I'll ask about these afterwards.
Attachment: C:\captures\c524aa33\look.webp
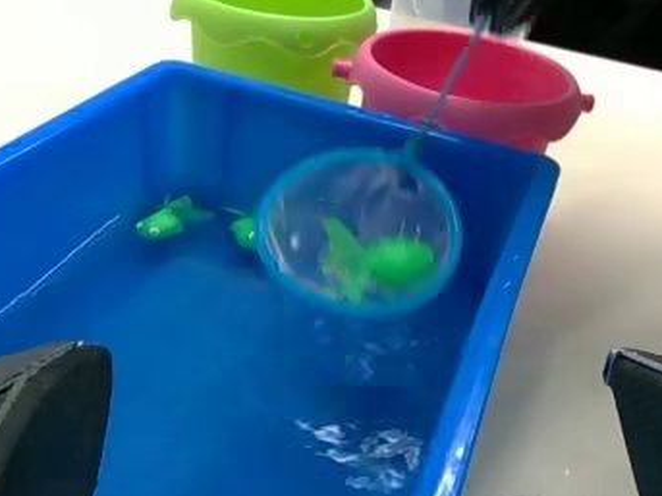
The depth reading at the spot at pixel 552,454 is 25.9 cm.
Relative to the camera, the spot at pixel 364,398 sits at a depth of 26.4 cm.
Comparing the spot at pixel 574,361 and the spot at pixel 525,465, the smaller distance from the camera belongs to the spot at pixel 525,465.
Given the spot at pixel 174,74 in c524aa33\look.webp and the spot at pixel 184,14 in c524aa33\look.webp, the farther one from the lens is the spot at pixel 184,14 in c524aa33\look.webp.
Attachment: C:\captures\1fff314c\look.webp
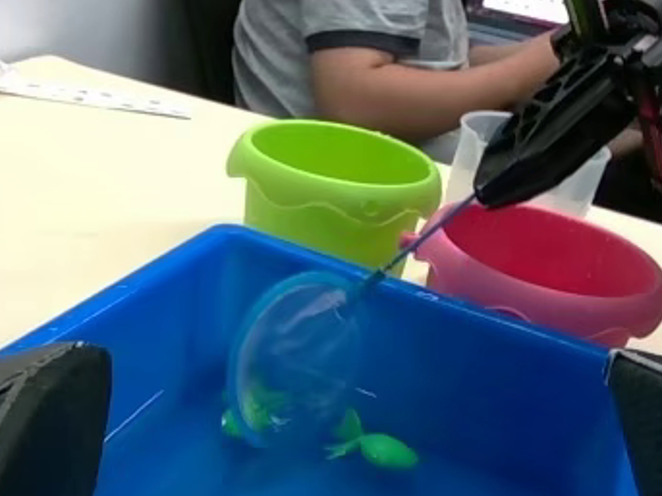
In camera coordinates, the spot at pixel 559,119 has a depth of 28.8 cm.
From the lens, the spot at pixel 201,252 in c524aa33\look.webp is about 34.3 cm away.
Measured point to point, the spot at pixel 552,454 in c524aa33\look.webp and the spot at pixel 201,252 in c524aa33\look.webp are 17.4 cm apart.
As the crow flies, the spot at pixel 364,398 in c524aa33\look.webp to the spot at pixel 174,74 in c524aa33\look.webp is 16.5 cm.
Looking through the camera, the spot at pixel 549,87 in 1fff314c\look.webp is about 30.0 cm away.
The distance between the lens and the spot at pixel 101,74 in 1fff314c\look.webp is 79.3 cm.
